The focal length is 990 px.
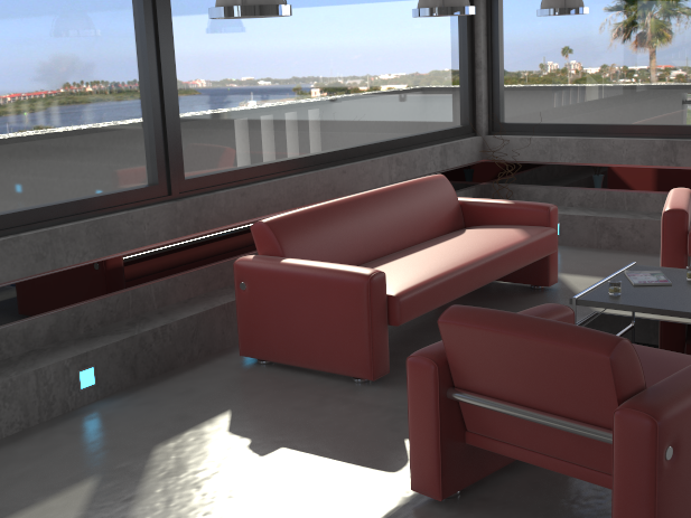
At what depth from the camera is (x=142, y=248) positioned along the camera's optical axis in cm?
634

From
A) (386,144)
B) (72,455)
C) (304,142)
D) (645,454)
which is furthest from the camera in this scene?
(386,144)

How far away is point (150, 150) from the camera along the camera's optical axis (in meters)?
6.50

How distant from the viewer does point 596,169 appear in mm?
9292

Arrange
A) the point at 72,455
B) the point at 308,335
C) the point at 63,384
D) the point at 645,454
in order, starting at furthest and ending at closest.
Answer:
the point at 308,335
the point at 63,384
the point at 72,455
the point at 645,454

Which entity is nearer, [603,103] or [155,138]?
[155,138]

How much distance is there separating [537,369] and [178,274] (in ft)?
11.3

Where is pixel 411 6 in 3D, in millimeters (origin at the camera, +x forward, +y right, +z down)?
(8905, 595, -2280)

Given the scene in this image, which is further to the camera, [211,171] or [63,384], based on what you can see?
[211,171]

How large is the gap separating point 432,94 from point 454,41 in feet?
2.11

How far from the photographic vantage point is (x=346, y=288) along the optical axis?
5.65 metres

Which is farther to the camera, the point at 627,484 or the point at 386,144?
the point at 386,144

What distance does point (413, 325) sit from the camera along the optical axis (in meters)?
6.90

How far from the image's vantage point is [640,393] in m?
3.55

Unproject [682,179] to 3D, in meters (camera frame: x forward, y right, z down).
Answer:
(8.84, 3.03, -0.71)

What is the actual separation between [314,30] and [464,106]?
2.52m

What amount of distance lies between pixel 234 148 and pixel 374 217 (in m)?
1.15

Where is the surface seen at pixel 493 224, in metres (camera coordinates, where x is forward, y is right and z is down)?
(7.76, 1.16, -0.27)

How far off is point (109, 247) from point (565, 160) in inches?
195

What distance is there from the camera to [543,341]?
364 cm

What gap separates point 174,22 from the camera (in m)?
6.58

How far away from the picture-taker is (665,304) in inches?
219

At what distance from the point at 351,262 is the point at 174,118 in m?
1.51
